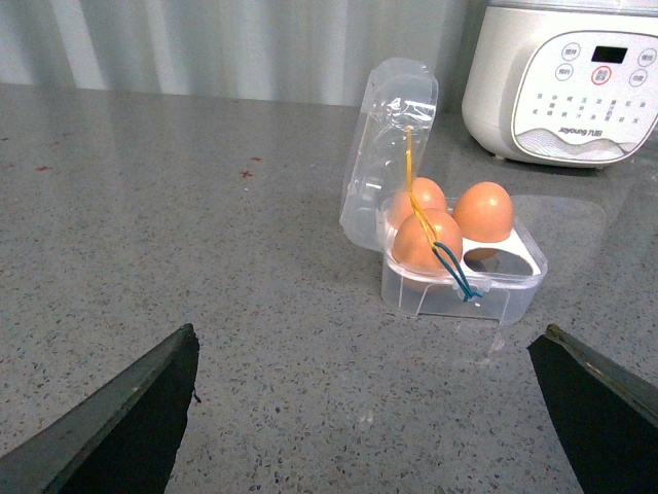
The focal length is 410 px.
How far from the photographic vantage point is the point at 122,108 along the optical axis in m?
0.642

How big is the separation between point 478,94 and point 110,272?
1.492ft

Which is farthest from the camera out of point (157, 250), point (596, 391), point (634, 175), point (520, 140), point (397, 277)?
point (634, 175)

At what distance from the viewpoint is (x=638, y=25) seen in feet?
1.305

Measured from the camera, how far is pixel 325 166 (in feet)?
1.536

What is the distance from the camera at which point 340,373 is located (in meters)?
0.213

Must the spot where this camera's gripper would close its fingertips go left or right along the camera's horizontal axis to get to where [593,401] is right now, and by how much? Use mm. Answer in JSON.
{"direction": "right", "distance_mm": 44}

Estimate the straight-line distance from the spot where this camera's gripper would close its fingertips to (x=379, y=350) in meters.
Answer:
0.133

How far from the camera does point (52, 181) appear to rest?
39.6cm

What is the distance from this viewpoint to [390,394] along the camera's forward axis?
20.3 cm

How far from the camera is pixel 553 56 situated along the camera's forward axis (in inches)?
16.31

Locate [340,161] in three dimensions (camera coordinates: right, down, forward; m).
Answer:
(0.015, -0.108, 0.484)

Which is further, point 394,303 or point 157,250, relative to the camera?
point 157,250

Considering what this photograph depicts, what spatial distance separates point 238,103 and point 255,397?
61.9 cm

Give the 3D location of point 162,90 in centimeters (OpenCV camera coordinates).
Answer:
(-29.5, -29.1, 72.9)

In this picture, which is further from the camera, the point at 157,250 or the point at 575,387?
the point at 157,250

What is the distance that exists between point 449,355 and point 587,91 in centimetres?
36.2

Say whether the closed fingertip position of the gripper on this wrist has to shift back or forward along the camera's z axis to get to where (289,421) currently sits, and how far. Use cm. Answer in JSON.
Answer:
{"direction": "forward", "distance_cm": 8.6}

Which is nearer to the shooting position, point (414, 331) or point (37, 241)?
point (414, 331)

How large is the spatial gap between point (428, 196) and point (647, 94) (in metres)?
0.331

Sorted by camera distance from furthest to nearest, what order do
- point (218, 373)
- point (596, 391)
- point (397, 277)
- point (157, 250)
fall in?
point (157, 250)
point (397, 277)
point (218, 373)
point (596, 391)

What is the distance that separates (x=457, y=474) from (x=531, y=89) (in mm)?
407

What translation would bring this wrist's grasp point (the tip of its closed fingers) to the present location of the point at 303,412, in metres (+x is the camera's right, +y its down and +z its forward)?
(-0.020, 0.053, 0.091)

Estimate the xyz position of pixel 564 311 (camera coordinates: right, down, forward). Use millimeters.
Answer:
(155, 38, 267)

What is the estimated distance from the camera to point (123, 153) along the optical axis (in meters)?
0.470

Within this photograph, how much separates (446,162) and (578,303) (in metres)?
0.269

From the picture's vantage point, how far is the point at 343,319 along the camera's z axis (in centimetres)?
24.9
